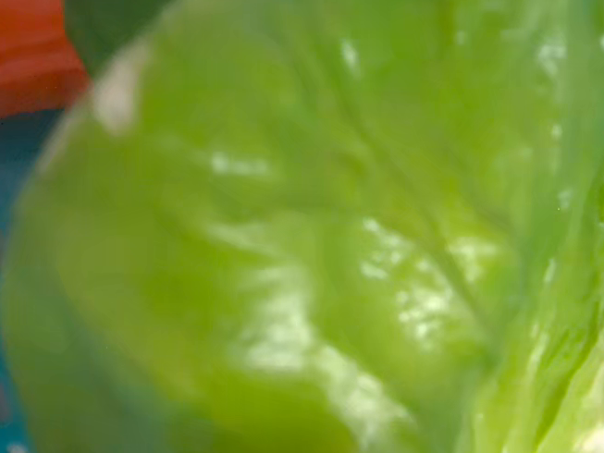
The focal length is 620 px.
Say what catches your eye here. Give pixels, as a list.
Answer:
- big green-white napa cabbage (356, 252)

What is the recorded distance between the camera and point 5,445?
0.136 meters

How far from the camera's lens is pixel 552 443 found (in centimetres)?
8.7

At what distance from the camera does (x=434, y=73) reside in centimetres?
6.4

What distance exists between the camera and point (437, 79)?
0.211 ft

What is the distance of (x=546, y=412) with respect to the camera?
8.6 centimetres

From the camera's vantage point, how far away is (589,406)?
0.093 metres

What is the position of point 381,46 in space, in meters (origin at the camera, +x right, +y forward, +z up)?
(0.008, 0.064, 0.016)

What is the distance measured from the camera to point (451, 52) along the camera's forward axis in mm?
65

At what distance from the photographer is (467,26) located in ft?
0.213
